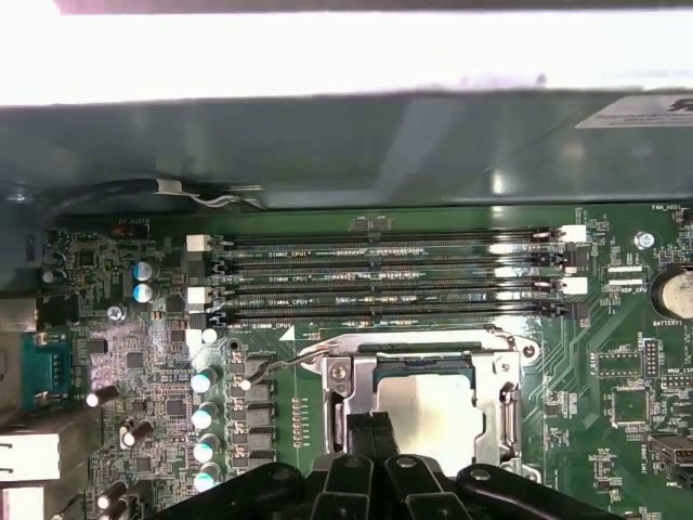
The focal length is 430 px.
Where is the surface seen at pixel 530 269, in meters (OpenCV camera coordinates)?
(0.079, 0.002, 0.181)

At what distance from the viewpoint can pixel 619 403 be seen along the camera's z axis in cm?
18.6

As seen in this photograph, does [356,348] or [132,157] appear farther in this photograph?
[356,348]

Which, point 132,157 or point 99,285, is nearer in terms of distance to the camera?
point 132,157

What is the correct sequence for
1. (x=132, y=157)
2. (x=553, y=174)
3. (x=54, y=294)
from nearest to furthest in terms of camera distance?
(x=132, y=157) → (x=553, y=174) → (x=54, y=294)

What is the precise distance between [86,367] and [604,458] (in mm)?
228

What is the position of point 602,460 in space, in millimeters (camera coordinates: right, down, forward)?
(113, 86, 186)

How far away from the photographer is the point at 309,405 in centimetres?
18.4

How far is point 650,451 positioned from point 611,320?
60 millimetres

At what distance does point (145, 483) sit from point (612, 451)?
202 mm

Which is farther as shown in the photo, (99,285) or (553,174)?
(99,285)

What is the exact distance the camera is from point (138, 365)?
182 mm

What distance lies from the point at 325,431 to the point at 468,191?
113 millimetres

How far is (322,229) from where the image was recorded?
18.2 cm

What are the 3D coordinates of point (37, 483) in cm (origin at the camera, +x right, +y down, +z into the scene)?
(-11.2, 8.0, 15.5)

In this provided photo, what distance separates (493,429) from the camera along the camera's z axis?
0.178 m

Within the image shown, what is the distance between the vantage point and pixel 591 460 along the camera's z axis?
18.6 cm

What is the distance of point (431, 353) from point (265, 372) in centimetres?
7.0

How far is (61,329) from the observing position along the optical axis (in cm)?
18.1

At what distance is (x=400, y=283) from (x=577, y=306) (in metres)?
0.070

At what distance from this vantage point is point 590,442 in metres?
0.186

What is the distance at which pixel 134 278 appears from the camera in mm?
180

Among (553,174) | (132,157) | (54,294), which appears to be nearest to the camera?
(132,157)
